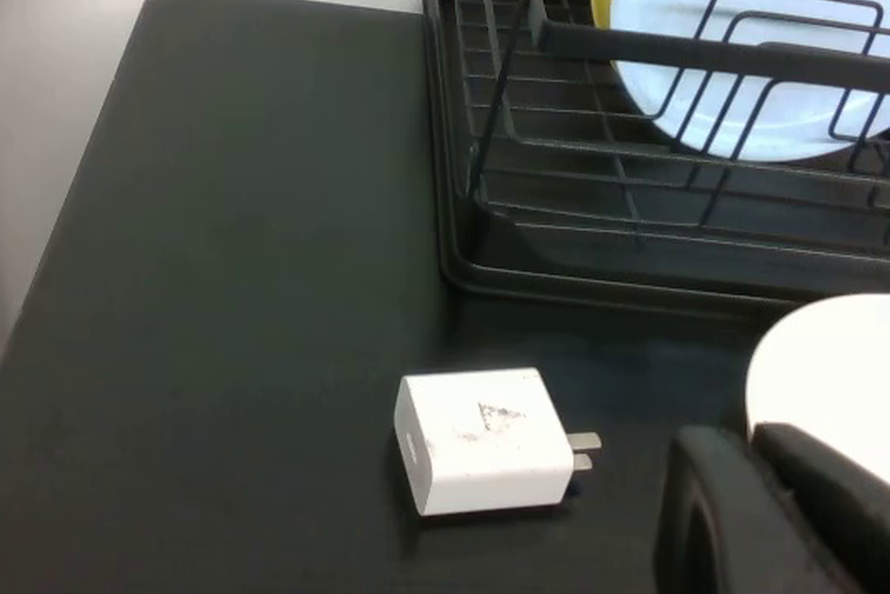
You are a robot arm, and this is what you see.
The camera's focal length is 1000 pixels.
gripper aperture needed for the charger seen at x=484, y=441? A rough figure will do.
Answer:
Roughly 6 cm.
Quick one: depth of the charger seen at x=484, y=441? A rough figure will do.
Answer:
Roughly 36 cm.
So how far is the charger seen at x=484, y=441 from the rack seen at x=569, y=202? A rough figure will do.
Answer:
Roughly 18 cm.
